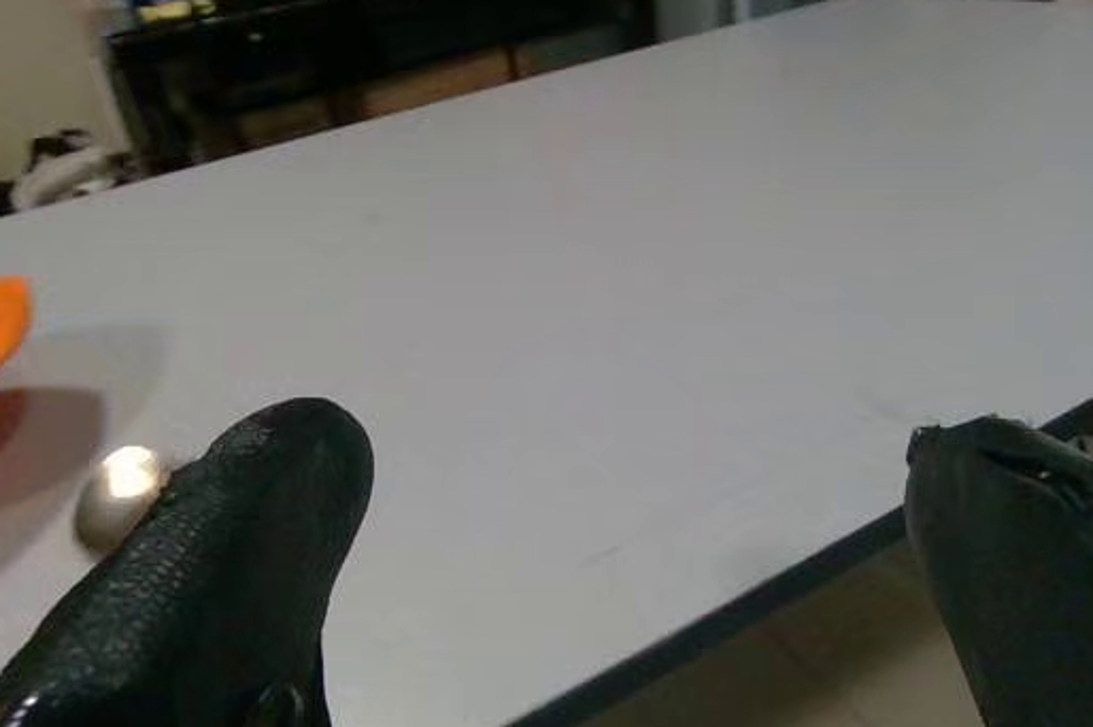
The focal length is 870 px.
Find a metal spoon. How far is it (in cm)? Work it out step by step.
Position in the image: (128, 481)
Opposite edges: (85, 543), (148, 450)
Size in pixels = sqrt((148 - 85)^2 + (543 - 450)^2) = 112 px
Actual size ≈ 4.2 cm
Distance = focal length * actual size / size in pixels = 870 * 4.2 / 112 = 32.6 cm
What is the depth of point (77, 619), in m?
0.061
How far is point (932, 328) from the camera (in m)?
0.379
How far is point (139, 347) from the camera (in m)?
0.463
